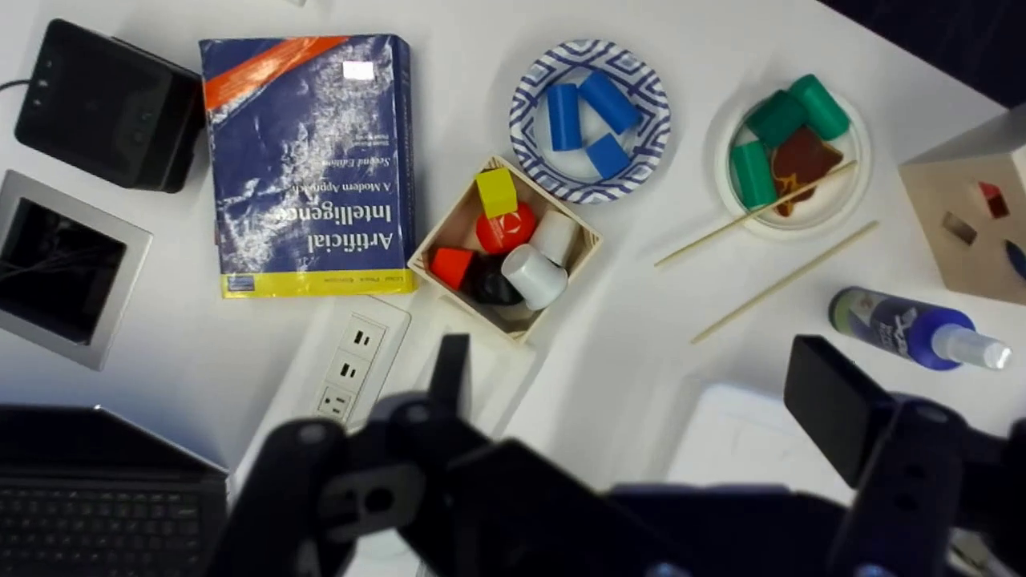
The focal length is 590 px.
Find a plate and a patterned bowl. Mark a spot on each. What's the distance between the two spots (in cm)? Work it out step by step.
Plate: pixel (857, 173), depth ≈ 57.9 cm
Patterned bowl: pixel (656, 120), depth ≈ 56.0 cm
Offset in the image plane ≈ 20.7 cm
Depth offset = 57.9 − 56.0 = 1.9 cm
Distance = √(offset in the image plane² + depth offset²) = √(20.7² + 1.9²) = 20.8 cm
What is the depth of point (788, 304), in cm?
61.0
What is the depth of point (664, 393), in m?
0.627
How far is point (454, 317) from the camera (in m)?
0.620
